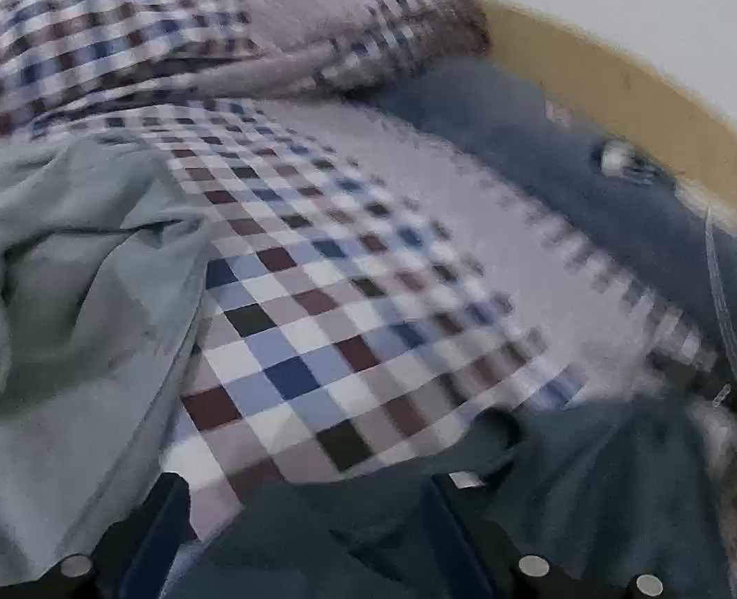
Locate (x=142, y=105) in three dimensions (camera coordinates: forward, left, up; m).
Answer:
(0.483, 0.289, 0.280)

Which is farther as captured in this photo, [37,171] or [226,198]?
[226,198]

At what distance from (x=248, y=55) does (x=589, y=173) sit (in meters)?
0.566

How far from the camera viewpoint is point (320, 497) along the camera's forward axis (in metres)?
0.163

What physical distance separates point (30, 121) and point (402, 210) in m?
0.471

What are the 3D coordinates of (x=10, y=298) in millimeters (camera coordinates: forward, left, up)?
(167, 184, 9)

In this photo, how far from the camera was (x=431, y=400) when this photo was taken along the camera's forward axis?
25.8 cm

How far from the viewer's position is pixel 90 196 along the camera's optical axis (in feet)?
0.689

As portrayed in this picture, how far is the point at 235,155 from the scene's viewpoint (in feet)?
1.437

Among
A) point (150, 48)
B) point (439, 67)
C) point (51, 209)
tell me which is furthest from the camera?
point (439, 67)

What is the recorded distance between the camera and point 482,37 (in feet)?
2.970

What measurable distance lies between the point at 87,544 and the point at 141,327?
0.393ft

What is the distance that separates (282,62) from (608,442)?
66.1 centimetres

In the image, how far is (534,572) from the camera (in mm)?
64

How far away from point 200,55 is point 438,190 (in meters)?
0.373

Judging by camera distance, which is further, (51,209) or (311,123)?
(311,123)

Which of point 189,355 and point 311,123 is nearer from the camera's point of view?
point 189,355

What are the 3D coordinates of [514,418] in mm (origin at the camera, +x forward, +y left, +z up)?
(238, -89, -67)

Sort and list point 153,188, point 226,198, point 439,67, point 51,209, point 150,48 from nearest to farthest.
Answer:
point 51,209 < point 153,188 < point 226,198 < point 150,48 < point 439,67

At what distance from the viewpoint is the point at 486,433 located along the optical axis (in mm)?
238

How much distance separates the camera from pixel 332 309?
11.20 inches

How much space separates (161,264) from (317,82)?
598 mm

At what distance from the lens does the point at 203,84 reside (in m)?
0.531
